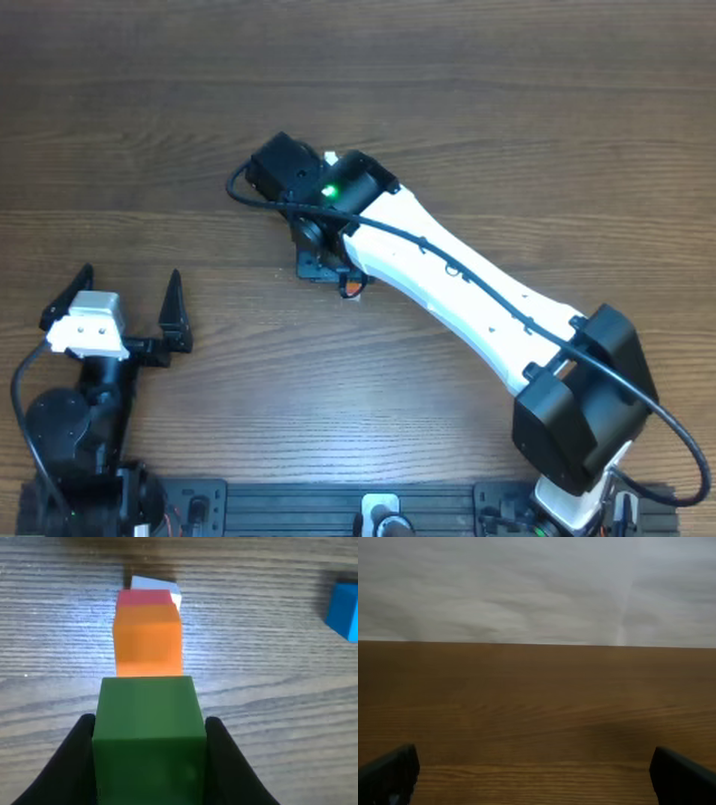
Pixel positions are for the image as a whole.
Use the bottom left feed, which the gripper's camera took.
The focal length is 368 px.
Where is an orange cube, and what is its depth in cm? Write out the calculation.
Location: (149, 637)
Opposite edges: (114, 642), (180, 639)
Size in pixels = √((180 - 114)² + (642 - 639)²) = 66 px
Actual size ≈ 2.6 cm
Distance = focal length × actual size / size in pixels = 368 × 2.6 / 66 = 14.5 cm
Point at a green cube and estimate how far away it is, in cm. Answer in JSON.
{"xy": [144, 743], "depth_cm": 8.4}
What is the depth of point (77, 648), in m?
0.22
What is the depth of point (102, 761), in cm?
8.5
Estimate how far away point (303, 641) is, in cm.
22.4
